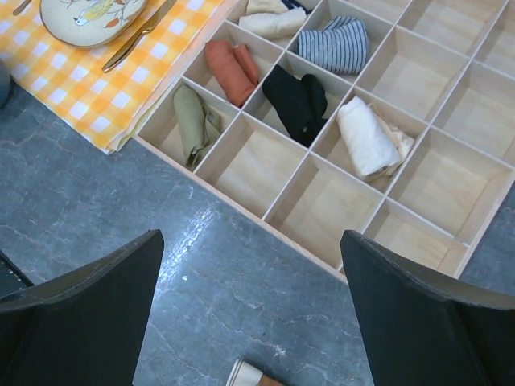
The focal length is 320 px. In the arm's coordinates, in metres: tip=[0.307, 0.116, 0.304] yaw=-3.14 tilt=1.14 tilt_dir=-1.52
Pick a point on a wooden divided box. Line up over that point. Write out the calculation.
Wooden divided box: pixel (437, 78)
Spot straight below the gripper: (278, 265)
Offset right in the picture ≈ 0.238 m
Offset up in the picture ≈ 0.261 m
Picture right, in the arm's axes = (cos(yaw), sin(yaw)) = (cos(-3.14), sin(-3.14)) = (-1.000, -0.002)
Picture up, in the arm's axes = (-sin(yaw), cos(yaw)) = (0.002, -1.000)
Move = offset right * picture right + offset up * picture up = 0.238 * (-1.000, -0.002) + 0.261 * (0.002, -1.000) = (-0.237, -0.261) m
Target = tip + move = (0.307, 0.116) + (-0.237, -0.261) = (0.070, -0.145) m
Length of the move = sqrt((-0.237)^2 + (-0.261)^2) = 0.353 m
Lined up already (within 0.02 m)? 0.353 >= 0.02, so no
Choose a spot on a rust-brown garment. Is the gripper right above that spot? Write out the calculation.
Rust-brown garment: pixel (233, 67)
Spot straight below the gripper: (278, 265)
Offset right in the picture ≈ -0.055 m
Offset up in the picture ≈ 0.275 m
Picture right, in the arm's axes = (cos(yaw), sin(yaw)) = (cos(-3.14), sin(-3.14)) = (-1.000, -0.002)
Picture up, in the arm's axes = (-sin(yaw), cos(yaw)) = (0.002, -1.000)
Move = offset right * picture right + offset up * picture up = -0.055 * (-1.000, -0.002) + 0.275 * (0.002, -1.000) = (0.056, -0.275) m
Target = tip + move = (0.307, 0.116) + (0.056, -0.275) = (0.363, -0.159) m
Length of the move = sqrt(0.056^2 + (-0.275)^2) = 0.281 m
Lined up (within 0.02 m)? 0.281 >= 0.02, so no
